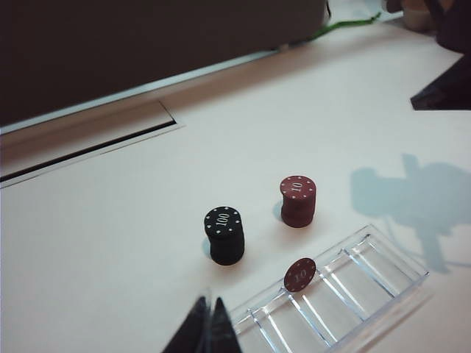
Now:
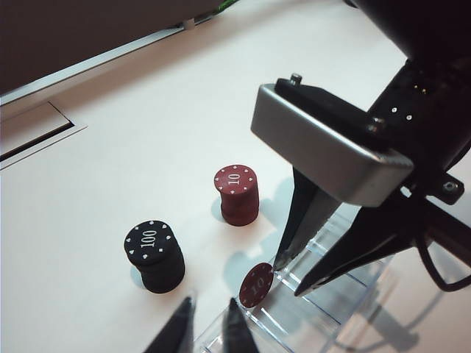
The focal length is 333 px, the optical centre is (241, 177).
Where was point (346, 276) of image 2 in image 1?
[379, 286]
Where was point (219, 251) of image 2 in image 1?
[274, 244]
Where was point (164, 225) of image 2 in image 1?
[236, 212]
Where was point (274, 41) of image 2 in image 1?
[359, 72]
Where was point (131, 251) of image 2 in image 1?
[208, 226]
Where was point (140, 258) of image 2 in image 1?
[214, 232]
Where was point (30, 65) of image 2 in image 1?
[151, 69]
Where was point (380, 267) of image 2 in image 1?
[410, 285]
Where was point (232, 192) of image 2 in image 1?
[293, 197]
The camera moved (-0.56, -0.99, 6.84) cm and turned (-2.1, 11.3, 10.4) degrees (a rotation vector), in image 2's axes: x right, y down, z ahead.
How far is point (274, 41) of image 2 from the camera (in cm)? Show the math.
Match in image 1: (359, 72)
Lens distortion: small
Without the rotation = (359, 72) rotated by (2.1, -11.3, -10.4) degrees = (269, 50)
Shift in y = 50 - 41 = 9 px, too small to triangulate
Estimated depth: about 63.1 cm
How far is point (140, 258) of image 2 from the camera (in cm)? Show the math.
Match in image 1: (214, 232)
Lens distortion: small
Without the rotation = (214, 232) rotated by (2.1, -11.3, -10.4) degrees = (156, 231)
Shift in y = 231 - 258 = -27 px
Pixels from centre = 231 - 177 = 54 px
Depth = (focal length * move down - pixels from centre * move ahead) / shift = (333 * (-0.99) - 54 * 6.84) / (-27) = (-329.67 - 369.36) / (-27) = -699.03 / (-27) = 25.9 cm
